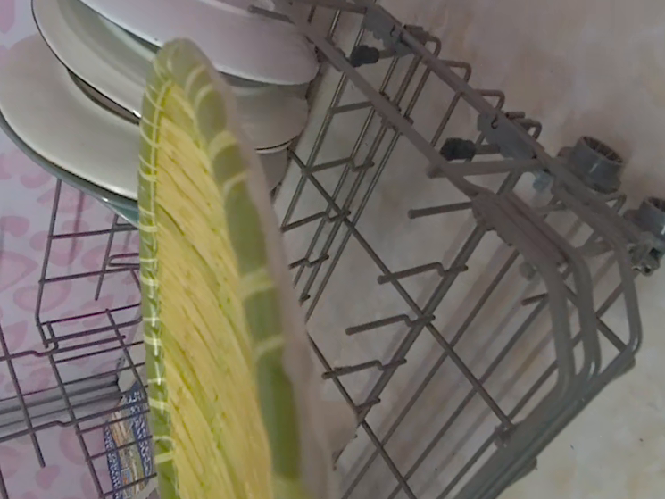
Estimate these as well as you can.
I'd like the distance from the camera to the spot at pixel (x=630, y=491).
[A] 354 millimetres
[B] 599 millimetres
[A] 354 millimetres
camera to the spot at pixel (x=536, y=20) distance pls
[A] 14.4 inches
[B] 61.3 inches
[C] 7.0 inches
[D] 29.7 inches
[A] 14.4 inches
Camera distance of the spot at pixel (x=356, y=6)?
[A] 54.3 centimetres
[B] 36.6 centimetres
[B] 36.6 centimetres
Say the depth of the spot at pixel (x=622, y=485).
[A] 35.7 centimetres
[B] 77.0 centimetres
[A] 35.7 centimetres
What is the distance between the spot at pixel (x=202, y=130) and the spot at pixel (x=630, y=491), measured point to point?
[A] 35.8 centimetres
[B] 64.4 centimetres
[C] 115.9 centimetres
[A] 35.8 centimetres
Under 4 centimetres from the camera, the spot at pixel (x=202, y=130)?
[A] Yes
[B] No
[B] No
